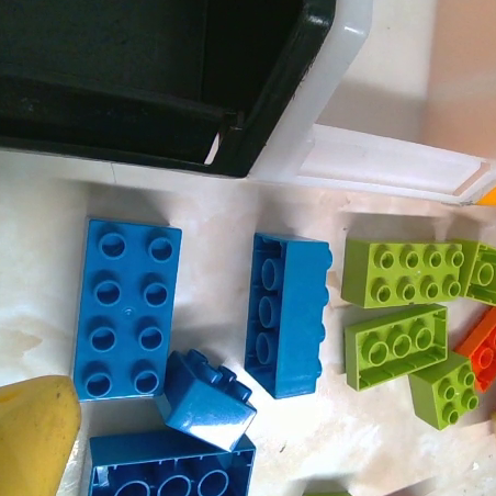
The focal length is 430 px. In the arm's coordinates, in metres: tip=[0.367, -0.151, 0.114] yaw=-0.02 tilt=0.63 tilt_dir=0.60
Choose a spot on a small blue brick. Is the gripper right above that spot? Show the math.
Small blue brick: at (203, 404)
Spot straight below the gripper: (170, 305)
Error right in the picture ≈ 0.004 m
Error up in the picture ≈ -0.030 m
Picture right, in the arm's axes = (cos(yaw), sin(yaw)) = (cos(-0.02), sin(-0.02)) = (1.000, -0.020)
Picture up, in the arm's axes = (-sin(yaw), cos(yaw)) = (0.020, 1.000)
Move = error right × picture right + error up × picture up = 0.004 × (1.000, -0.020) + (-0.030) × (0.020, 1.000) = (0.003, -0.030) m
Goal = tip + move = (0.367, -0.151) + (0.003, -0.030) = (0.370, -0.181) m
Length of the move = √(0.003² + (-0.030)²) = 0.030 m
Lined up (within 0.02 m)? 0.030 ≥ 0.02, so no
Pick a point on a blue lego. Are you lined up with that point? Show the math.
Blue lego: at (161, 465)
Spot straight below the gripper: (170, 305)
Error right in the picture ≈ -0.009 m
Error up in the picture ≈ -0.059 m
Picture right, in the arm's axes = (cos(yaw), sin(yaw)) = (cos(-0.02), sin(-0.02)) = (1.000, -0.020)
Picture up, in the arm's axes = (-sin(yaw), cos(yaw)) = (0.020, 1.000)
Move = error right × picture right + error up × picture up = -0.009 × (1.000, -0.020) + (-0.059) × (0.020, 1.000) = (-0.010, -0.059) m
Goal = tip + move = (0.367, -0.151) + (-0.010, -0.059) = (0.357, -0.210) m
Length of the move = √((-0.010)² + (-0.059)²) = 0.060 m
Lined up (within 0.02 m)? 0.060 ≥ 0.02, so no
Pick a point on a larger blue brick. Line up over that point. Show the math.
Larger blue brick: at (130, 267)
Spot straight below the gripper: (170, 305)
Error right in the picture ≈ -0.018 m
Error up in the picture ≈ 0.021 m
Picture right, in the arm's axes = (cos(yaw), sin(yaw)) = (cos(-0.02), sin(-0.02)) = (1.000, -0.020)
Picture up, in the arm's axes = (-sin(yaw), cos(yaw)) = (0.020, 1.000)
Move = error right × picture right + error up × picture up = -0.018 × (1.000, -0.020) + 0.021 × (0.020, 1.000) = (-0.018, 0.021) m
Goal = tip + move = (0.367, -0.151) + (-0.018, 0.021) = (0.349, -0.130) m
Length of the move = √((-0.018)² + 0.021²) = 0.028 m
Lined up before the move (within 0.02 m)? 0.028 ≥ 0.02, so no
